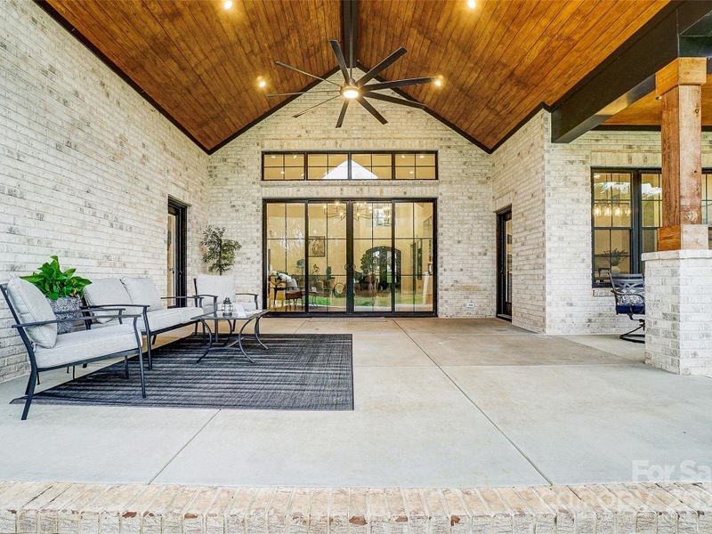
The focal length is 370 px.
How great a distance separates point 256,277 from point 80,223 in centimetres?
375

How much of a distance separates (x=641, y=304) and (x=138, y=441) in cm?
548

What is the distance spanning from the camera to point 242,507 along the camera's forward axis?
1431 millimetres

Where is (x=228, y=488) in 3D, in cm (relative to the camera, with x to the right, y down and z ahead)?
(-52, 91, 153)

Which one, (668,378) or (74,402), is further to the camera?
(668,378)

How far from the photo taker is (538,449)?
1.86 meters

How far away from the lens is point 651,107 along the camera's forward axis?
4.92 meters

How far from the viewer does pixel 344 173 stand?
7.74 m

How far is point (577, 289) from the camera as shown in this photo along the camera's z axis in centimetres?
543

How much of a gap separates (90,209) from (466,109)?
613 centimetres

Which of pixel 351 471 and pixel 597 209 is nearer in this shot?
pixel 351 471

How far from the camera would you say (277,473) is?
5.38 ft

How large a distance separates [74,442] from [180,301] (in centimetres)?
505

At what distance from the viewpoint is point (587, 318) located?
17.9ft

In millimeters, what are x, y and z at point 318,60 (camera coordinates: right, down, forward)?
(-724, -3951, 7129)

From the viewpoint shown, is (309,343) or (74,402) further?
(309,343)

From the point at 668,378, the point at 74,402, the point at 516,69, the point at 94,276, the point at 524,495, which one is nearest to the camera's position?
the point at 524,495

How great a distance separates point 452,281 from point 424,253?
2.72 feet

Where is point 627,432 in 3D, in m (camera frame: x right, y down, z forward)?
(1.50, 0.92, 2.03)

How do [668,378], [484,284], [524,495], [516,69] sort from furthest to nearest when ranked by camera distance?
[484,284] → [516,69] → [668,378] → [524,495]

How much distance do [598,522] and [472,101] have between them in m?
6.53

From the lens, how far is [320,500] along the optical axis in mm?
1463

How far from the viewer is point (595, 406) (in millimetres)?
2451
